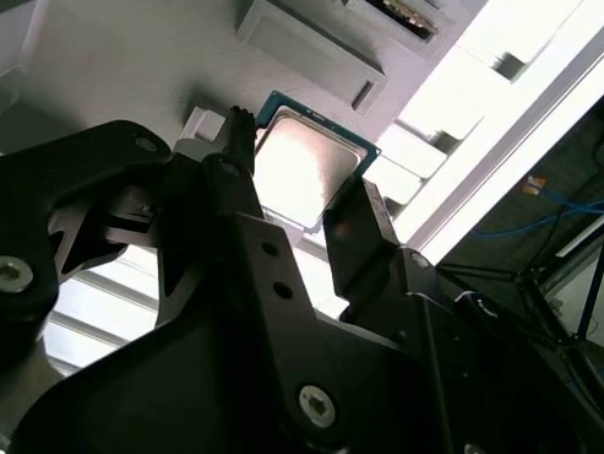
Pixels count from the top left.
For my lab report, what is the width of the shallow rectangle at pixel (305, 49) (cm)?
Close to 1.8 cm.
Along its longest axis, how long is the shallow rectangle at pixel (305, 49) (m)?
That's around 0.058 m.
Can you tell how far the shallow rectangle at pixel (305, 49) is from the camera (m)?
0.182 m from the camera.
